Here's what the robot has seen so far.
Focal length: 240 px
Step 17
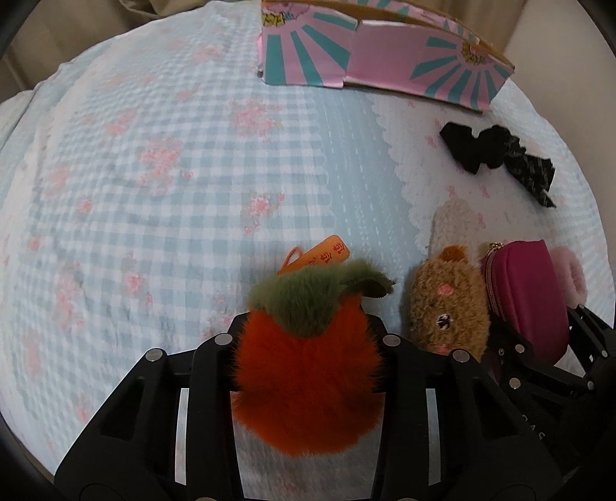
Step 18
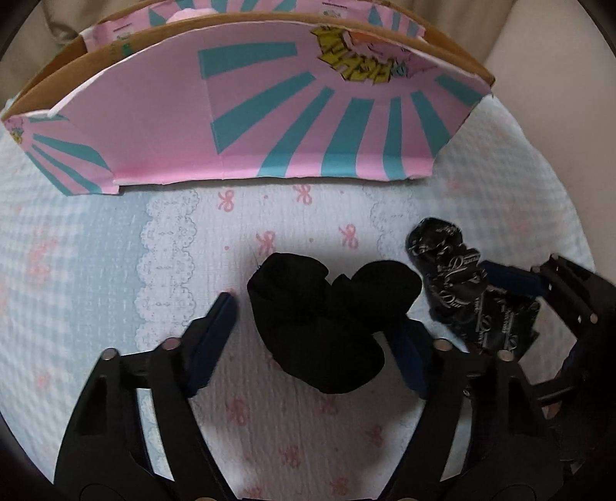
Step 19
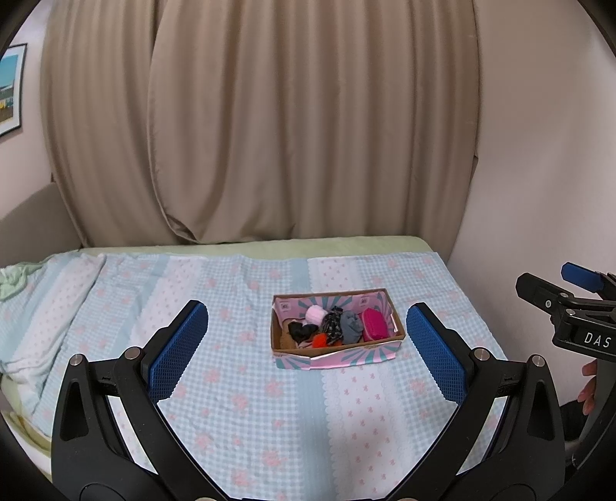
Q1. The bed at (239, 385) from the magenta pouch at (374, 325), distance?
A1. The distance of the bed at (239, 385) from the magenta pouch at (374, 325) is about 15.8 in.

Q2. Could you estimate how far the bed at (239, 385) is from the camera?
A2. Measured from the camera, the bed at (239, 385) is 20.0 in away.

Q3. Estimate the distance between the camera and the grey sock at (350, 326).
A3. Along the camera's viewing axis, the grey sock at (350, 326) is 23.8 in out.

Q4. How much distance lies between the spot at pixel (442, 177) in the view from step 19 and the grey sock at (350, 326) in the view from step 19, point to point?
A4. A string stretched from the spot at pixel (442, 177) in the view from step 19 to the grey sock at (350, 326) in the view from step 19 would measure 29.3 in.

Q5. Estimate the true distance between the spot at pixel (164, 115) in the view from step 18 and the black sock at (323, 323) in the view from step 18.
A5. The estimated distance from the black sock at (323, 323) in the view from step 18 to the spot at pixel (164, 115) in the view from step 18 is 4.3 in.

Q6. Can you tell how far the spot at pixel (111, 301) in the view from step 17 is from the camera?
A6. The distance from the camera to the spot at pixel (111, 301) in the view from step 17 is 4.6 in.

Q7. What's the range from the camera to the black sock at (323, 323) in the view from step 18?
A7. The black sock at (323, 323) in the view from step 18 is at a depth of 3.2 in.

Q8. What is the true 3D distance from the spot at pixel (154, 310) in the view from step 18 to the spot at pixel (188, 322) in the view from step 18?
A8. The Euclidean distance from the spot at pixel (154, 310) in the view from step 18 to the spot at pixel (188, 322) in the view from step 18 measures 0.8 in.

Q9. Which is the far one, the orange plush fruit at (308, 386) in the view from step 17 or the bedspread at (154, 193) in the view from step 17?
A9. Given the orange plush fruit at (308, 386) in the view from step 17 and the bedspread at (154, 193) in the view from step 17, the farther one from the lens is the bedspread.

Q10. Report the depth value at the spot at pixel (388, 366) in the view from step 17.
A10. From where the picture was taken, the spot at pixel (388, 366) in the view from step 17 is about 2.6 in away.

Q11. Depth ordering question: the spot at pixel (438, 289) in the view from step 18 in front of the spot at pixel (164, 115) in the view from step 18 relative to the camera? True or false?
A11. False.

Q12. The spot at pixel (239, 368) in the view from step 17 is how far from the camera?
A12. The distance from the camera to the spot at pixel (239, 368) in the view from step 17 comes out to 2.6 in.

